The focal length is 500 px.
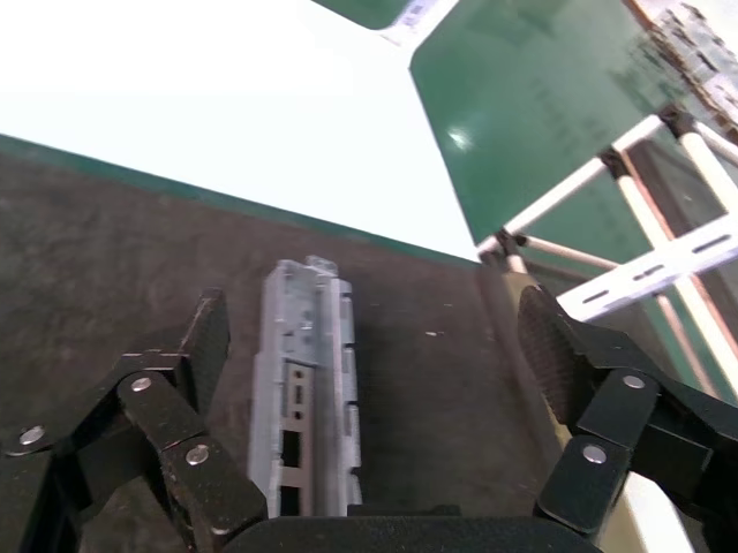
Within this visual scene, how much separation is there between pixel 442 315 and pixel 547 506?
0.202 m

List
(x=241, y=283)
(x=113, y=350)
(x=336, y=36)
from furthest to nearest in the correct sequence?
(x=336, y=36)
(x=241, y=283)
(x=113, y=350)

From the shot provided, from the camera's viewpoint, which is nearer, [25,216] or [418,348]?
[25,216]

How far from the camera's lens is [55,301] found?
0.162 m

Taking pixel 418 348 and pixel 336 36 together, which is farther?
pixel 336 36

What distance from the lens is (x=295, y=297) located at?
21.2cm

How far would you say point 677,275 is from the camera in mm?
396

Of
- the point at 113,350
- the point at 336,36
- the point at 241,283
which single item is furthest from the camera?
the point at 336,36

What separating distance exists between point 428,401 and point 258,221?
0.387ft

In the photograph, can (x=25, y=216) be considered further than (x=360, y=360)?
No

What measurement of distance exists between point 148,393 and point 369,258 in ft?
0.573

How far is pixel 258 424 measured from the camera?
0.183m

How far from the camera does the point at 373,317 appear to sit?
9.76 inches

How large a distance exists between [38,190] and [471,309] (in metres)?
0.222

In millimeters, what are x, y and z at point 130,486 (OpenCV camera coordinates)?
(-74, 65, 150)

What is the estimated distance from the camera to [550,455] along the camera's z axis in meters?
0.272

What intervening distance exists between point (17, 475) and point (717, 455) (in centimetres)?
12.9

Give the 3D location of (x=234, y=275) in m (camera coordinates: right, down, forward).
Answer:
(-0.058, 0.000, 0.213)

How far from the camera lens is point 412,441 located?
0.222 metres

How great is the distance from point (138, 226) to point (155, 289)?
0.029 metres

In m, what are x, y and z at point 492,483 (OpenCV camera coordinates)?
(0.058, 0.097, 0.237)

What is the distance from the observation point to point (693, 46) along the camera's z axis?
482.2 cm

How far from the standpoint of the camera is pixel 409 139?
0.579 metres
